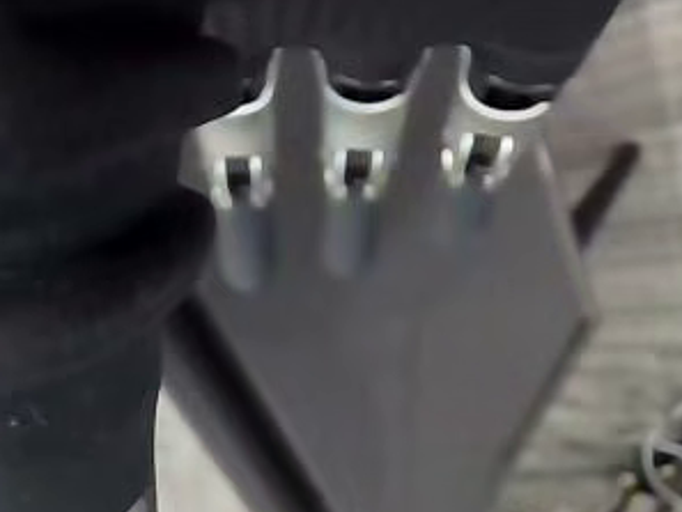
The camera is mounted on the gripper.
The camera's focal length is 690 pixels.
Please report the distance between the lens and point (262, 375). 29.6 centimetres
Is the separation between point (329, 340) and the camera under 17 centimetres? no
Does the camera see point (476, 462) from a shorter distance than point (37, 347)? no
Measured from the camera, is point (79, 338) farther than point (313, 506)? no
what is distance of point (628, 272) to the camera 76.8 centimetres
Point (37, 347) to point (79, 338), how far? 0.5 centimetres
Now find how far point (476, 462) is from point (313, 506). 14.1 centimetres
